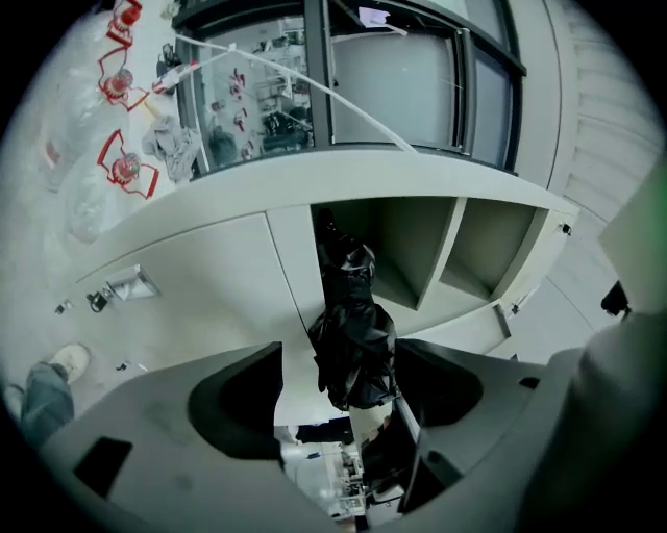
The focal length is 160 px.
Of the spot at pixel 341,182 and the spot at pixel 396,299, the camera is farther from the spot at pixel 396,299.
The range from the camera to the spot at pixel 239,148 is 23.7 inches.
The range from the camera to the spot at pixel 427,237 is 9.8 inches.
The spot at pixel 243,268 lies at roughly 4.4 inches from the camera.
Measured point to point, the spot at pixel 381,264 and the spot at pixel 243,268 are 15.3 inches apart.
